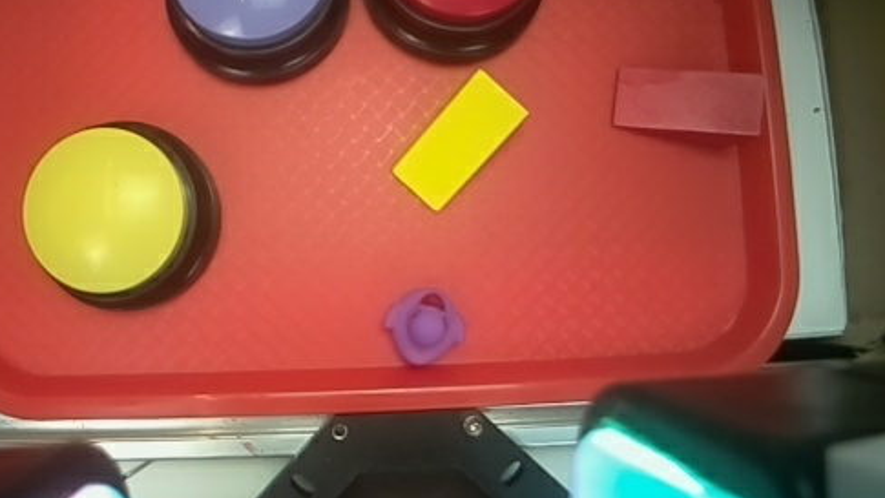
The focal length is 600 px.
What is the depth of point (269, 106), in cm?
29.2
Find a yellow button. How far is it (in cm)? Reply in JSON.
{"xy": [108, 212], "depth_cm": 24.9}
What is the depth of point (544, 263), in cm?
29.1
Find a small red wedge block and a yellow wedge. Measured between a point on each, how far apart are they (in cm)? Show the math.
Small red wedge block: pixel (688, 101), depth ≈ 28.1 cm
Yellow wedge: pixel (460, 139), depth ≈ 27.8 cm
Offset across the image ≈ 11.3 cm
Depth offset = 28.1 − 27.8 = 0.3 cm
Distance = √(offset across the image² + depth offset²) = √(11.3² + 0.3²) = 11.3 cm
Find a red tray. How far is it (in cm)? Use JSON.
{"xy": [46, 35], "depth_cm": 29.0}
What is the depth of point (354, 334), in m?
0.29
